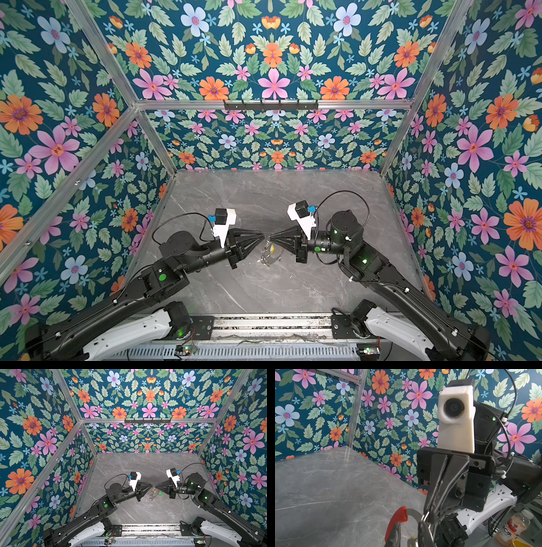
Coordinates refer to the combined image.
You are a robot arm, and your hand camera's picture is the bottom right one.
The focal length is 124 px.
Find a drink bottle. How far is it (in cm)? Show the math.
Pixel: (514, 528)
Opposite edges: (499, 542), (530, 512)
Apparent size = √((530 − 499)² + (542 − 512)²) = 43 px
True size ≈ 19.8 cm
Depth = focal length × true size / apparent size = 124 × 19.8 / 43 = 57.1 cm
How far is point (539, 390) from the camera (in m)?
0.495
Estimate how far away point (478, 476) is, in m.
0.157
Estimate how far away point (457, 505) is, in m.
0.156
